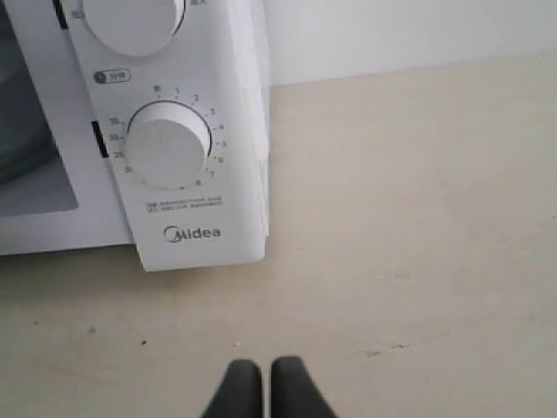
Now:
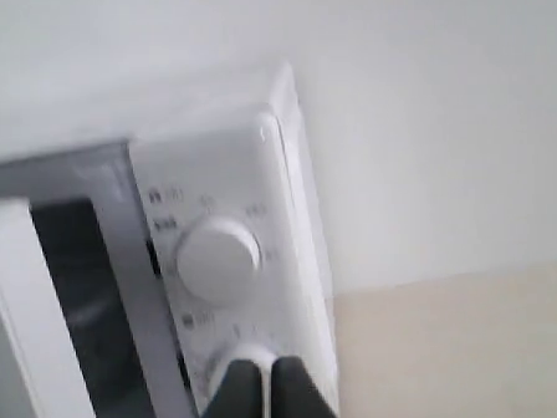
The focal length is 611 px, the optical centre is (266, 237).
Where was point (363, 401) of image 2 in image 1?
[294, 187]
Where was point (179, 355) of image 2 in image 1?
[93, 118]
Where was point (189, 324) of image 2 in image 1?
[102, 81]
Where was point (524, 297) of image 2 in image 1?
[466, 91]
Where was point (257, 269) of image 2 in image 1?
[180, 16]
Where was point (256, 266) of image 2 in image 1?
[179, 12]
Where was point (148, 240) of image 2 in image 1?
out of view
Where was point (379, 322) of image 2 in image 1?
[317, 113]
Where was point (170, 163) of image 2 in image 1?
out of view
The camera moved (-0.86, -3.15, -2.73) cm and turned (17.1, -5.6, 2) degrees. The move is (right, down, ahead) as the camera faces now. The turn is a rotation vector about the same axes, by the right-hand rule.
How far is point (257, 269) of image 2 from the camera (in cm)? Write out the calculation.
In image 1: (180, 16)
Lens distortion: small
Corrected for the turn = (180, 16) rotated by (-17.1, 5.6, -2) degrees = (240, 210)
Disparity in y = 210 - 269 = -59 px
Pixels from centre = 210 - 237 = -27 px
Depth = (focal length * move down - pixels from centre * move ahead) / disparity = (611 * (-3.15) - (-27) * (-2.73)) / (-59) = (-1924.65 - 73.71) / (-59) = -1998.36 / (-59) = 33.9 cm
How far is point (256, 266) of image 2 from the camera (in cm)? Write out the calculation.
In image 1: (179, 12)
Lens distortion: small
Corrected for the turn = (179, 12) rotated by (-17.1, 5.6, -2) degrees = (239, 207)
Disparity in y = 207 - 266 = -59 px
Pixels from centre = 207 - 237 = -30 px
Depth = (focal length * move down - pixels from centre * move ahead) / disparity = (611 * (-3.15) - (-30) * (-2.73)) / (-59) = (-1924.65 - 81.9) / (-59) = -2006.55 / (-59) = 34.0 cm
